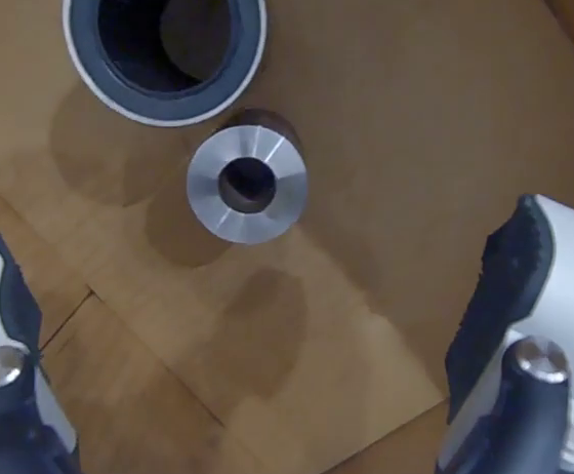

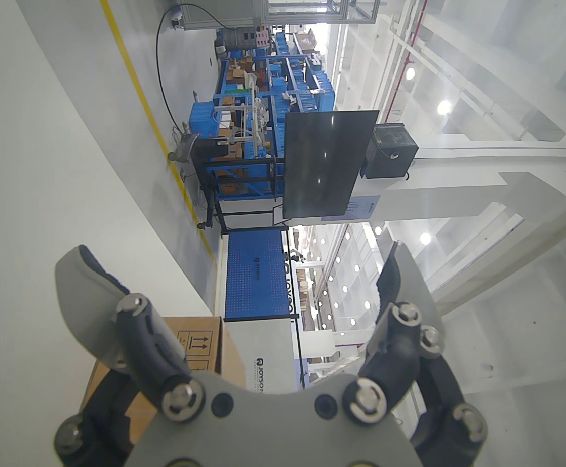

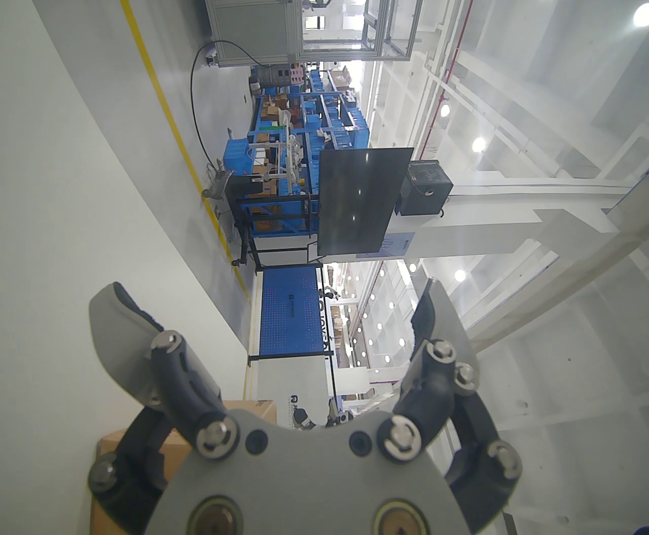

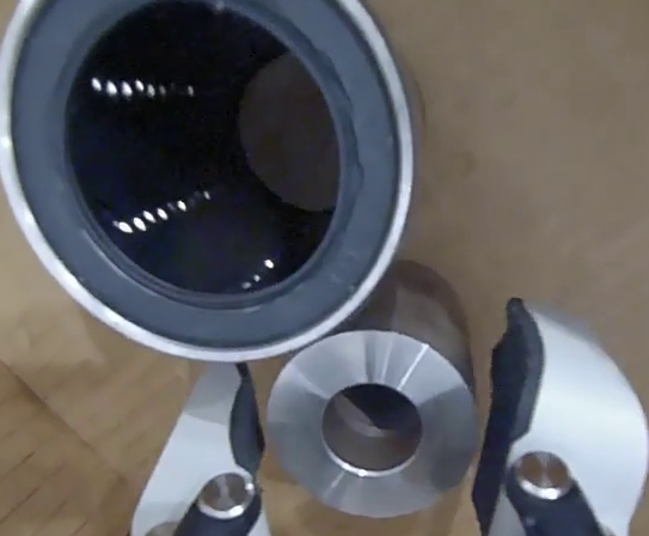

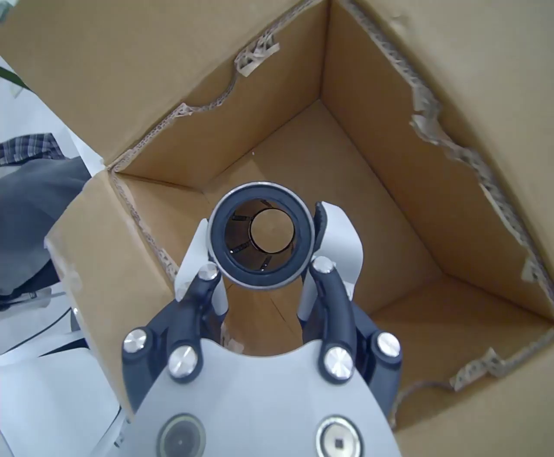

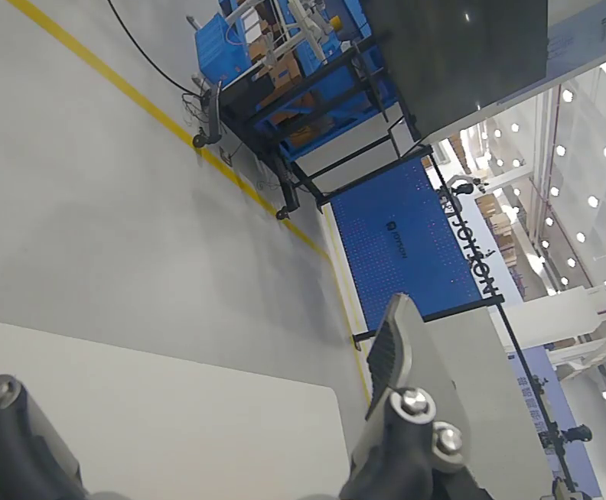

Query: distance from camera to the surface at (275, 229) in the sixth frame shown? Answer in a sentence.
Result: The surface at (275, 229) in the sixth frame shown appears at a camera distance of 272.2 centimetres.
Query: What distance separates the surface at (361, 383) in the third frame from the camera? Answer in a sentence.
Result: The surface at (361, 383) in the third frame is at a depth of 520.6 centimetres.
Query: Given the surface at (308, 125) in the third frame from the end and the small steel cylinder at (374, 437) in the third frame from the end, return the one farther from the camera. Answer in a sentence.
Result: Between the surface at (308, 125) in the third frame from the end and the small steel cylinder at (374, 437) in the third frame from the end, the greater distance from the camera belongs to the surface at (308, 125) in the third frame from the end.
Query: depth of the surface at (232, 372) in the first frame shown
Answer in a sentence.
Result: The distance between the camera and the surface at (232, 372) in the first frame shown comes out to 22.9 centimetres.
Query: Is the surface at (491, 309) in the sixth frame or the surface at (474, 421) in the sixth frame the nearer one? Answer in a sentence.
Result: When the surface at (491, 309) in the sixth frame and the surface at (474, 421) in the sixth frame are compared by distance to the camera, the closer is the surface at (474, 421) in the sixth frame.
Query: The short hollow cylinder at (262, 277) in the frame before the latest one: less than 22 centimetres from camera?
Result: Yes
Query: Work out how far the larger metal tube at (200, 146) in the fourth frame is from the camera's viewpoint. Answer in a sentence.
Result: Looking through the camera, the larger metal tube at (200, 146) in the fourth frame is about 11.2 centimetres away.
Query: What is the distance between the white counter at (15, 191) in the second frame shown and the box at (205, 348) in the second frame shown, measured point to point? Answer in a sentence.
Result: distance from the white counter at (15, 191) in the second frame shown to the box at (205, 348) in the second frame shown is roughly 25.4 centimetres
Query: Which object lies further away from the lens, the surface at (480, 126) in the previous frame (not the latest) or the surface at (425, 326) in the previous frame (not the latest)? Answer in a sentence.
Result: Measured from the camera, the farther of the surface at (480, 126) in the previous frame (not the latest) and the surface at (425, 326) in the previous frame (not the latest) is the surface at (425, 326) in the previous frame (not the latest).
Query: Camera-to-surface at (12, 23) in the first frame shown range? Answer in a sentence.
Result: The surface at (12, 23) in the first frame shown sits 17.7 centimetres from the camera.
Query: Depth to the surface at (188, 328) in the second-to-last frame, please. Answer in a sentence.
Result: The surface at (188, 328) in the second-to-last frame is at a depth of 6.8 centimetres.
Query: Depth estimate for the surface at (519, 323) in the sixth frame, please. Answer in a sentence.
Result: The surface at (519, 323) in the sixth frame has a depth from the camera of 493.2 centimetres.
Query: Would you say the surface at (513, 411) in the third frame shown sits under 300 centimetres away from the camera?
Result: No
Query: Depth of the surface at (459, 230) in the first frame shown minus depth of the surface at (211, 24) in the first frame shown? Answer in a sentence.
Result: Along the depth axis, the surface at (459, 230) in the first frame shown lies beyond the surface at (211, 24) in the first frame shown by 2.7 centimetres.
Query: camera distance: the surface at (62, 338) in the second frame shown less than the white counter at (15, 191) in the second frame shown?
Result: No
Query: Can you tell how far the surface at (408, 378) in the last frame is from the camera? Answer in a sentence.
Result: Seen from the camera, the surface at (408, 378) in the last frame lies at a depth of 9.5 centimetres.
